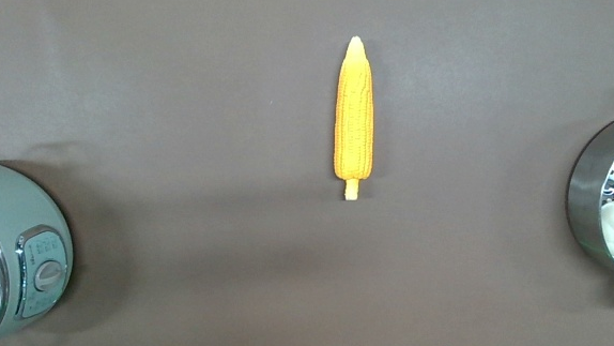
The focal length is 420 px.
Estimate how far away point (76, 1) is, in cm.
55.3
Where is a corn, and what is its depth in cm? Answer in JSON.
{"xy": [354, 89], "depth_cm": 52.5}
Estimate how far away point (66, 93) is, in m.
0.577
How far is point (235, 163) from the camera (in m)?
0.586
